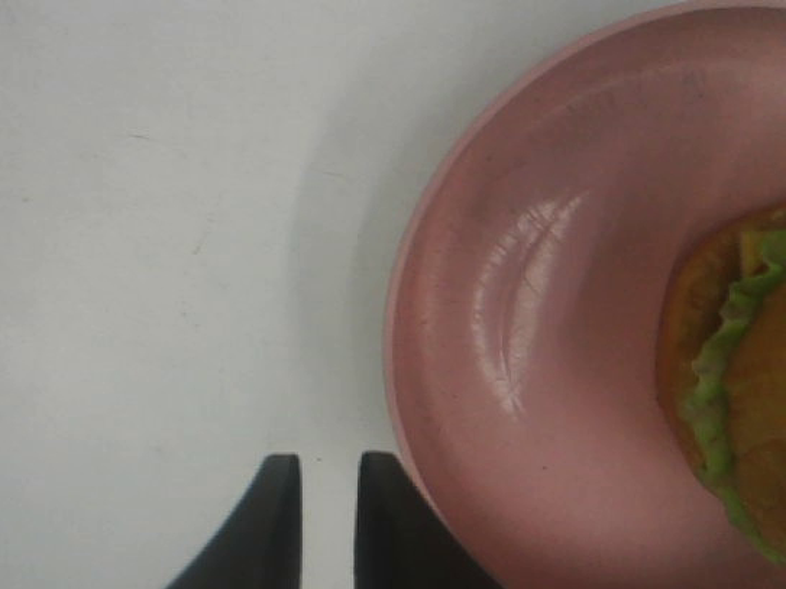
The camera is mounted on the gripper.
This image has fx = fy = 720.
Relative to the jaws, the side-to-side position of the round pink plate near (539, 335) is 7.9cm to the right.
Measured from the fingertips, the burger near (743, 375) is 13.3cm away.
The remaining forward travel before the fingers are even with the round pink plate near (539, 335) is 13.4cm.
